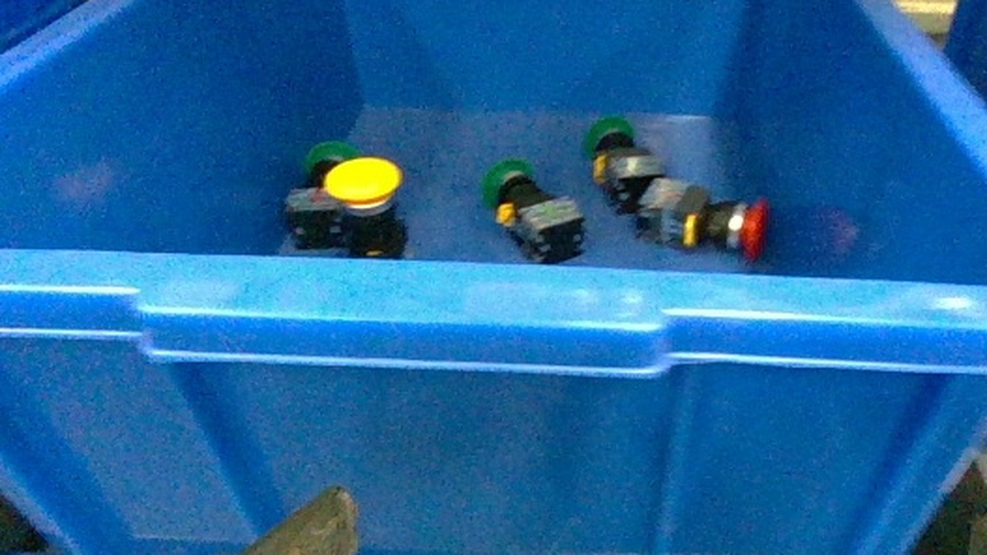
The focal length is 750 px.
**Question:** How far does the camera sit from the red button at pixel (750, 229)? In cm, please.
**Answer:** The depth is 44.5 centimeters.

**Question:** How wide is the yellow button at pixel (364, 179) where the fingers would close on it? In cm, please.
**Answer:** I'd estimate 4.3 centimeters.

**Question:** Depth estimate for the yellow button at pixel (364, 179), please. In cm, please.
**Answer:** 41.9 centimeters, roughly.

